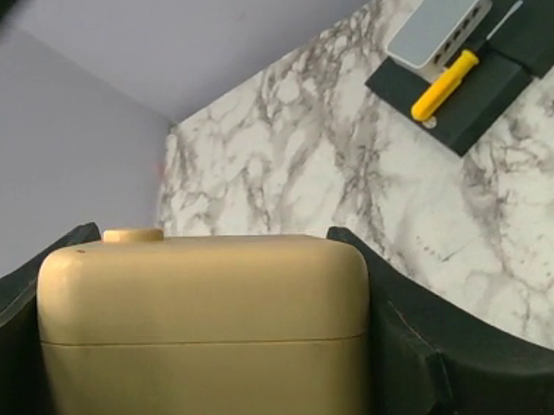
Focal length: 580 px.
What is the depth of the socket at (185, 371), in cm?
9.2
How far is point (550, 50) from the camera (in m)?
0.530
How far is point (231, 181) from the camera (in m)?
0.825
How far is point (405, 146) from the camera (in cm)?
62.5
